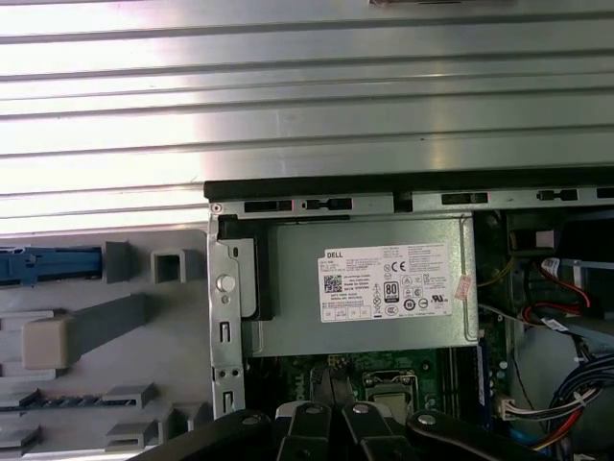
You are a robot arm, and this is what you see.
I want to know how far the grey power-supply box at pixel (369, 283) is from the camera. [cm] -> 22.2 centimetres
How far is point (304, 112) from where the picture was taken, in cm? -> 38.3 centimetres
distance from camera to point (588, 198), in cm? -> 21.7 centimetres
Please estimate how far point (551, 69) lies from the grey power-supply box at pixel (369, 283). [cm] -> 33.8 centimetres
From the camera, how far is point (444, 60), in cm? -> 38.7 centimetres
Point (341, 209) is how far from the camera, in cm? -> 21.3 centimetres
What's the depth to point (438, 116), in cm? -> 38.5 centimetres
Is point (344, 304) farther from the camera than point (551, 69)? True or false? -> False
